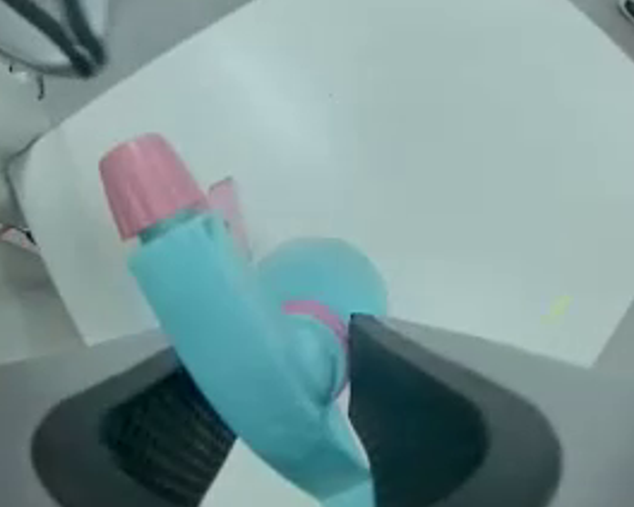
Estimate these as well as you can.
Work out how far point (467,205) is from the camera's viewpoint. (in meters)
Looks like 0.374 m.

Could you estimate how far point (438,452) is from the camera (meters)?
0.083 m, roughly.

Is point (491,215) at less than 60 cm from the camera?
yes

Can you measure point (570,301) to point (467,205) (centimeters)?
That's roughly 16.2 cm.

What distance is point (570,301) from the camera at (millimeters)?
Roughly 370 mm from the viewpoint.

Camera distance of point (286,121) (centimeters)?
That's 37.1 cm.

